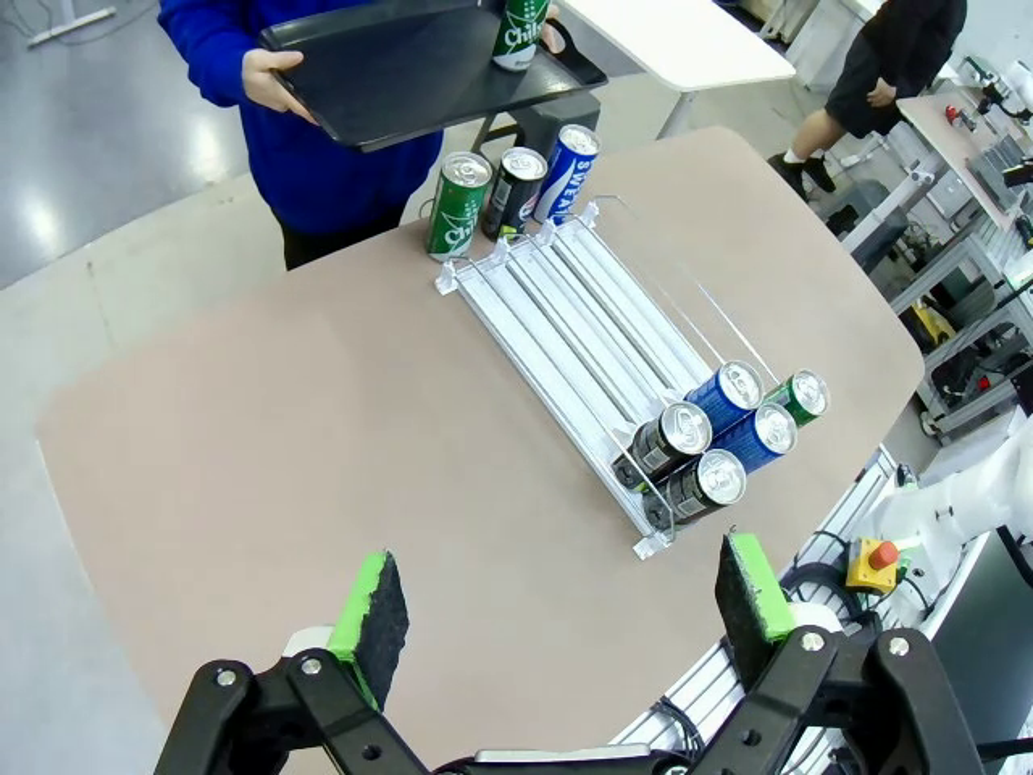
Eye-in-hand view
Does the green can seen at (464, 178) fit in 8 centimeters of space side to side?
yes
